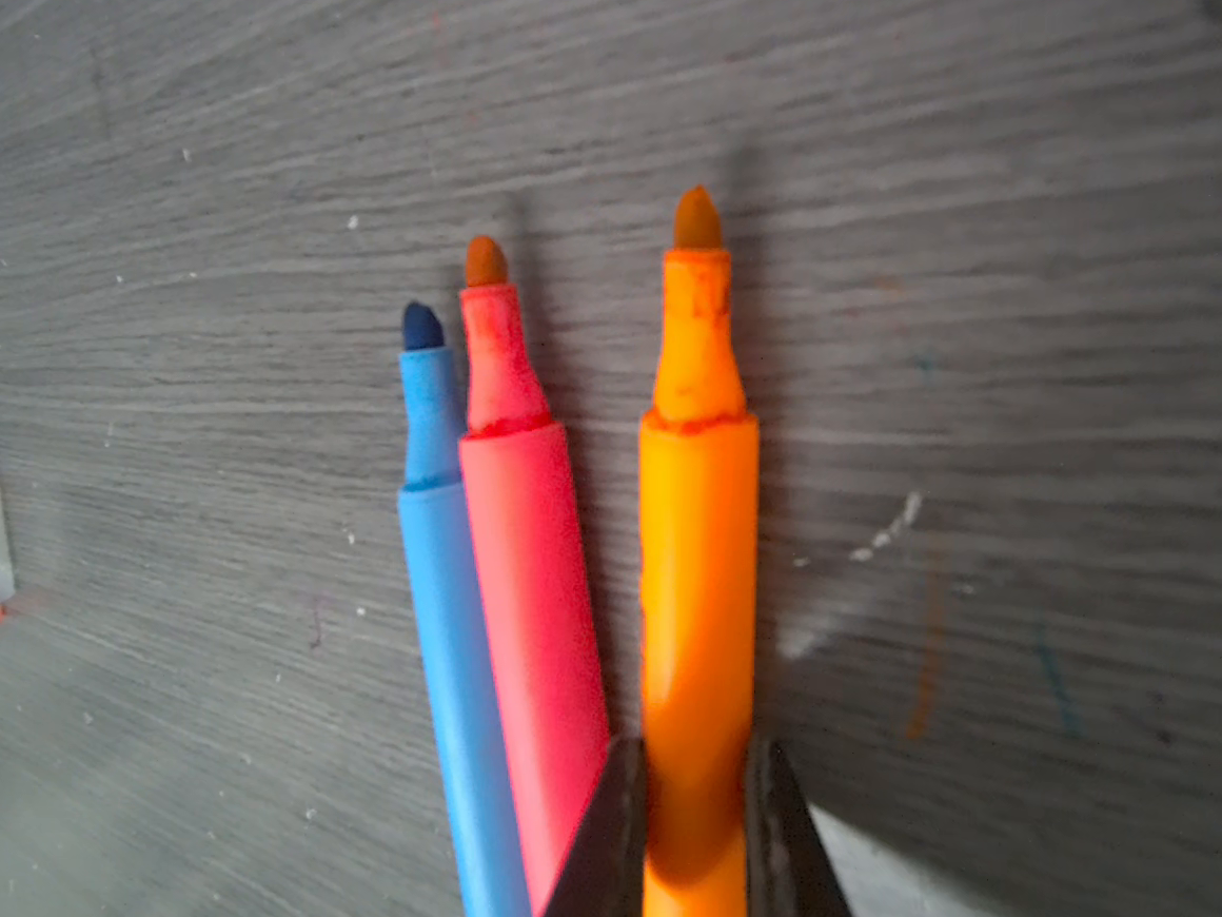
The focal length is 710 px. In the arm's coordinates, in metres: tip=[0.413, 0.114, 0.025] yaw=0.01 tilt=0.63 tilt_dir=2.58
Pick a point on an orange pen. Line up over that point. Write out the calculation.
Orange pen: at (701, 563)
Where the gripper would land: (690, 773)
Offset right in the picture: about 0.003 m
Offset up in the picture: about 0.029 m
Picture right, in the arm's axes = (cos(yaw), sin(yaw)) = (cos(0.01), sin(0.01)) = (1.000, 0.010)
Picture up, in the arm's axes = (-sin(yaw), cos(yaw)) = (-0.010, 1.000)
Move = offset right * picture right + offset up * picture up = 0.003 * (1.000, 0.010) + 0.029 * (-0.010, 1.000) = (0.003, 0.029) m
New position = tip + move = (0.413, 0.114) + (0.003, 0.029) = (0.416, 0.143) m
Length of the move = sqrt(0.003^2 + 0.029^2) = 0.029 m
Lined up to begin with (within 0.02 m)? 0.029 >= 0.02, so no
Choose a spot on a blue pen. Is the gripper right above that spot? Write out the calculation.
Blue pen: at (453, 605)
Where the gripper would land: (690, 773)
Offset right in the picture: about -0.039 m
Offset up in the picture: about 0.015 m
Picture right, in the arm's axes = (cos(yaw), sin(yaw)) = (cos(0.01), sin(0.01)) = (1.000, 0.010)
Picture up, in the arm's axes = (-sin(yaw), cos(yaw)) = (-0.010, 1.000)
Move = offset right * picture right + offset up * picture up = -0.039 * (1.000, 0.010) + 0.015 * (-0.010, 1.000) = (-0.039, 0.015) m
New position = tip + move = (0.413, 0.114) + (-0.039, 0.015) = (0.374, 0.129) m
Length of the move = sqrt((-0.039)^2 + 0.015^2) = 0.042 m
Lined up (within 0.02 m)? 0.042 >= 0.02, so no
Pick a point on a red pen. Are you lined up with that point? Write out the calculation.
Red pen: at (534, 563)
Where the gripper would land: (690, 773)
Offset right in the picture: about -0.023 m
Offset up in the picture: about 0.024 m
Picture right, in the arm's axes = (cos(yaw), sin(yaw)) = (cos(0.01), sin(0.01)) = (1.000, 0.010)
Picture up, in the arm's axes = (-sin(yaw), cos(yaw)) = (-0.010, 1.000)
Move = offset right * picture right + offset up * picture up = -0.023 * (1.000, 0.010) + 0.024 * (-0.010, 1.000) = (-0.023, 0.024) m
New position = tip + move = (0.413, 0.114) + (-0.023, 0.024) = (0.390, 0.138) m
Length of the move = sqrt((-0.023)^2 + 0.024^2) = 0.033 m
Lined up (within 0.02 m)? 0.033 >= 0.02, so no
